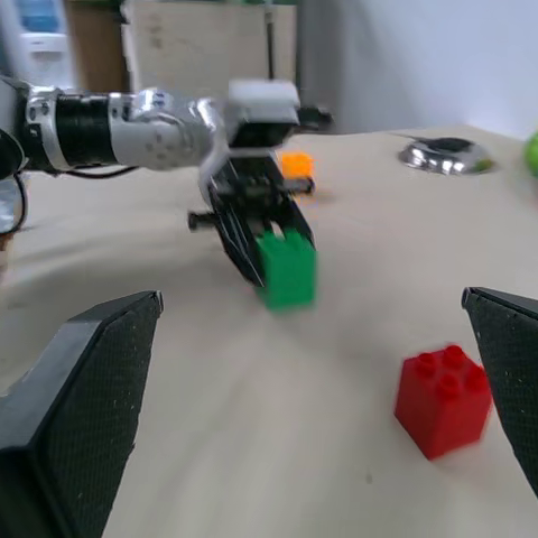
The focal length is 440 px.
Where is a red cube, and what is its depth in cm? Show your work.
Location: (444, 399)
Endpoints: (423, 352), (462, 447)
Span in pixels = √((462 - 423)² + (447 - 352)²) = 103 px
Physical span ≈ 4.9 cm
Distance from the camera = focal length × physical span / span in pixels = 440 × 4.9 / 103 = 20.9 cm
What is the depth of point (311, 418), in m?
0.234
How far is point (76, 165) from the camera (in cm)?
35.1
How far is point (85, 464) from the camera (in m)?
0.065
